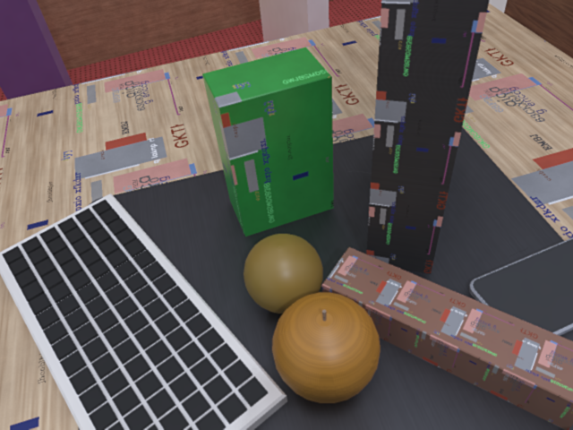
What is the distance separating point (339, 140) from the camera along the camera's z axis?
597mm

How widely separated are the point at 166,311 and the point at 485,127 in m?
0.421

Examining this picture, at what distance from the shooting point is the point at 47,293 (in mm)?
449

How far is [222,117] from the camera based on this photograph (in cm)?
39.5

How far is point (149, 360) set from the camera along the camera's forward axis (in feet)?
1.295

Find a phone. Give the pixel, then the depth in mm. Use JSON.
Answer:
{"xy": [568, 283], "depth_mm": 422}

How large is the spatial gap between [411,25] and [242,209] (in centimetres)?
23.5

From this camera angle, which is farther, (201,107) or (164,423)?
(201,107)

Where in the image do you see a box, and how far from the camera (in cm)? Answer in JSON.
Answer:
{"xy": [274, 137], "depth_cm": 42.6}

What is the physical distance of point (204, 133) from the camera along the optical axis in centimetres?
62.7

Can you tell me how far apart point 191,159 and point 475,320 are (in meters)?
0.367

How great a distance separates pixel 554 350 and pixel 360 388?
0.138m

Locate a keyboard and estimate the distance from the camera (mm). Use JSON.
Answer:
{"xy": [131, 331], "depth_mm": 411}

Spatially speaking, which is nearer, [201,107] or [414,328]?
[414,328]

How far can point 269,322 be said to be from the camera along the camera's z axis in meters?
0.426

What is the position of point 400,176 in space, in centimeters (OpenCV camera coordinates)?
(8.6, -2.9, 37.7)

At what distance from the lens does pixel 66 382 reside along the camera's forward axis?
387 mm

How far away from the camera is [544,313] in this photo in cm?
40.4

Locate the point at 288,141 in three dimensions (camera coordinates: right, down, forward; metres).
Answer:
(0.002, -0.064, 0.435)

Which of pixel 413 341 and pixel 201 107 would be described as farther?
pixel 201 107
